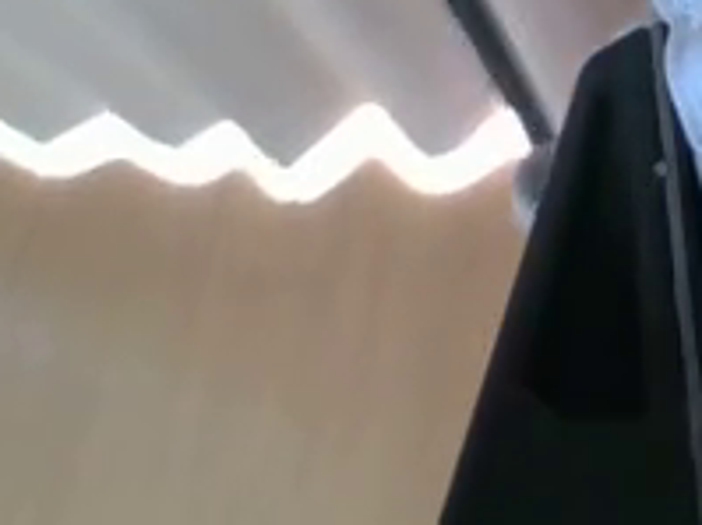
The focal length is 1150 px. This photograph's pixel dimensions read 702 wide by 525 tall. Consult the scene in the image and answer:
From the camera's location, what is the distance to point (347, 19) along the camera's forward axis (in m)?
1.03

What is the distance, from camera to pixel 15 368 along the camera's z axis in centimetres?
149.2

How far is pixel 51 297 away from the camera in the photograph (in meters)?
1.50

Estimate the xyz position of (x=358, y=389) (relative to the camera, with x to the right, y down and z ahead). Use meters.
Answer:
(0.012, 0.134, 1.293)

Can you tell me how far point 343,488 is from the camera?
1269 mm

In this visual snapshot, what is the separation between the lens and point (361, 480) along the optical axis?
1264 mm

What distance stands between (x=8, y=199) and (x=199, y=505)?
0.49m

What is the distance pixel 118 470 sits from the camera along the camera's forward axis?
139.2 cm

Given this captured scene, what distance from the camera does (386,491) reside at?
4.093ft

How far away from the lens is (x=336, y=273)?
4.409ft

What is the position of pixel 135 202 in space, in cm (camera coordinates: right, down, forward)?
(-25.3, -7.8, 148.9)

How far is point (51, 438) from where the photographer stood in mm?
1444

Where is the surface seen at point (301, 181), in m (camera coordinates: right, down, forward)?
(-0.054, -0.098, 1.401)
